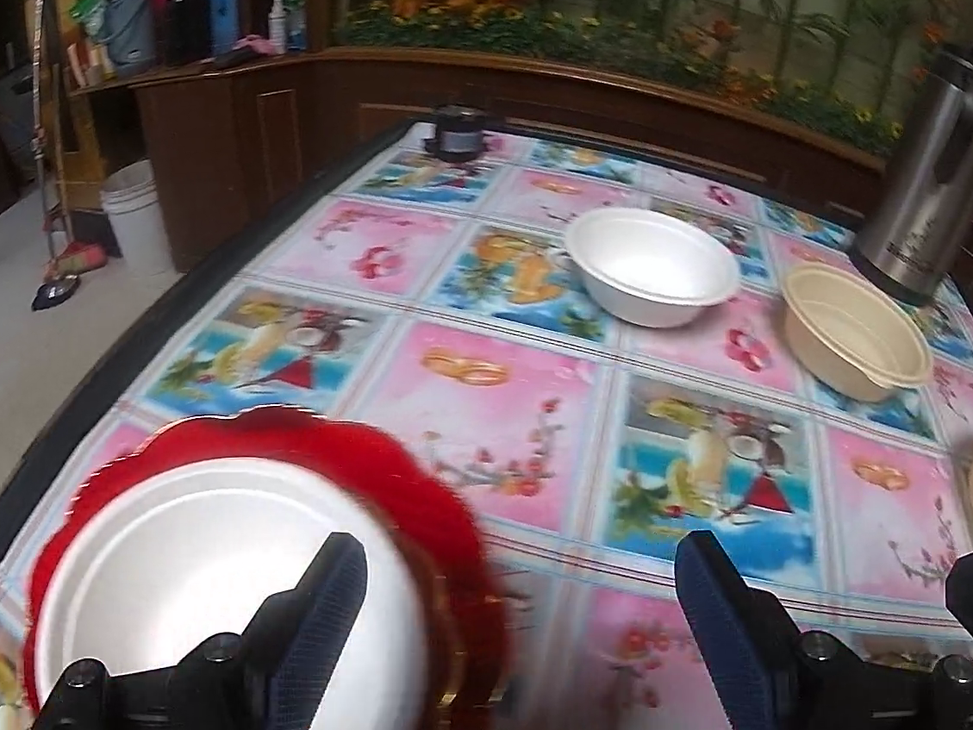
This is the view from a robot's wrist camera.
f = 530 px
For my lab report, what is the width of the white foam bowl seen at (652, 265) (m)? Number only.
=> 0.126
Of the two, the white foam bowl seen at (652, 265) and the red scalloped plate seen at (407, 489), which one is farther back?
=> white foam bowl
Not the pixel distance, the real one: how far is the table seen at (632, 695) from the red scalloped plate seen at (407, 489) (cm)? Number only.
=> 13.3
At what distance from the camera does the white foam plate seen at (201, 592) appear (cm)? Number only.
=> 18.2
